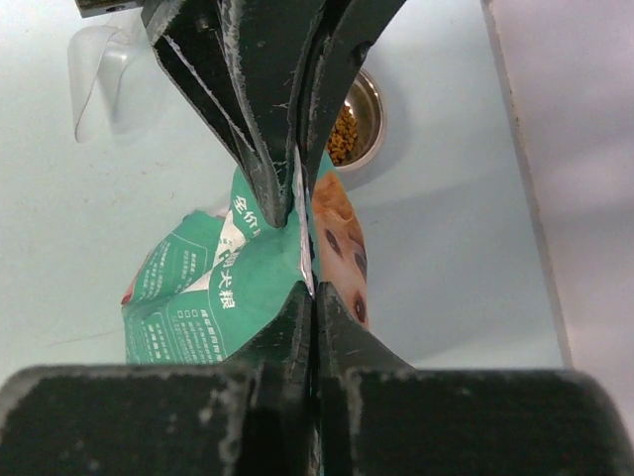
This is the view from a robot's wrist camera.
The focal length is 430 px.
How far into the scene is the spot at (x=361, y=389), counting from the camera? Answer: Approx. 3.5 centimetres.
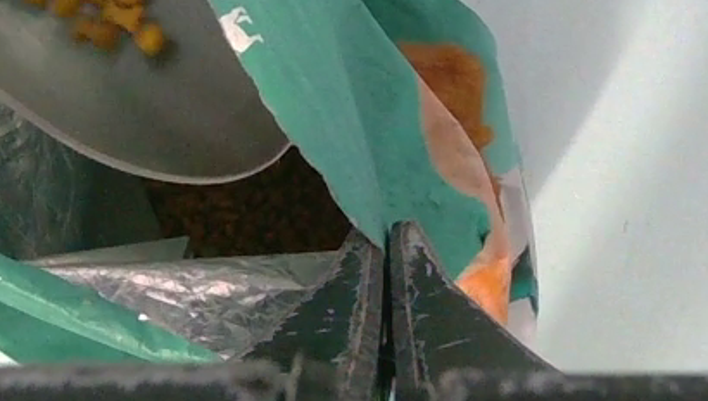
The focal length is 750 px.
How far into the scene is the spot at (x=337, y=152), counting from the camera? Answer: Approx. 13.7 centimetres.
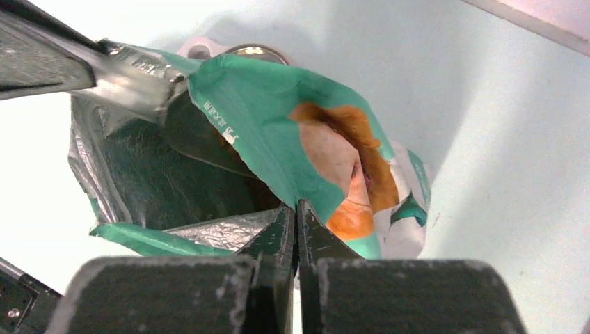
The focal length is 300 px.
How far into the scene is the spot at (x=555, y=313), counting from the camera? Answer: Approx. 42.2 centimetres.
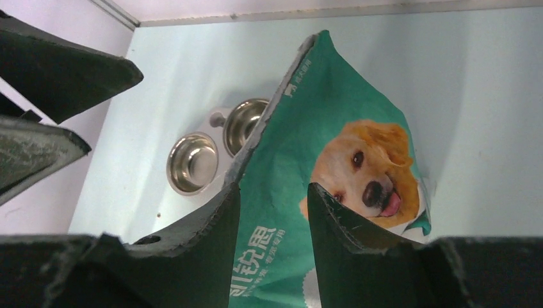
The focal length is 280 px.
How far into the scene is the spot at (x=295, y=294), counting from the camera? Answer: Approx. 24.5 centimetres.
